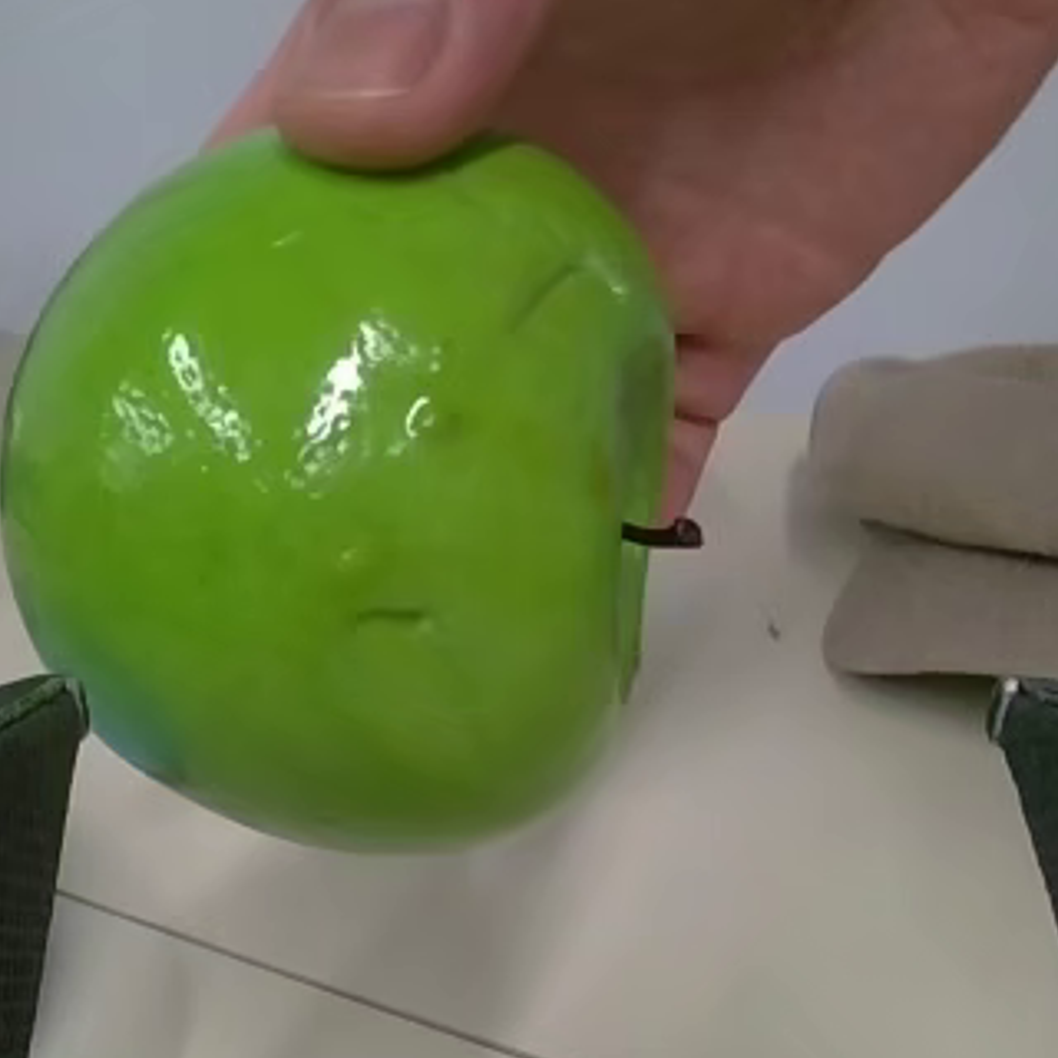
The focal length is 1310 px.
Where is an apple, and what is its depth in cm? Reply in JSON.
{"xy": [332, 471], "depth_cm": 10.3}
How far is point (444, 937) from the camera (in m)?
0.29
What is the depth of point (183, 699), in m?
0.11
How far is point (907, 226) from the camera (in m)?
0.18
